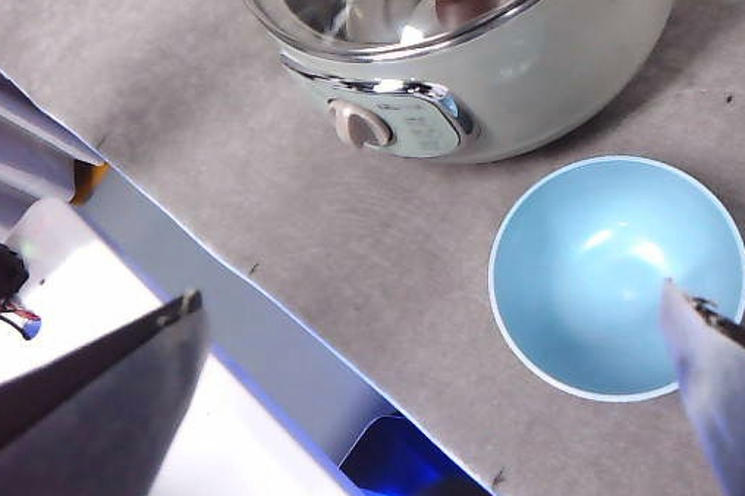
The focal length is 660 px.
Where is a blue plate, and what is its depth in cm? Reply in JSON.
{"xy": [587, 248], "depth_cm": 36.7}
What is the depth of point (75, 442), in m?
0.088
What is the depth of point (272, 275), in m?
0.456
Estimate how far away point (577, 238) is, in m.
0.368
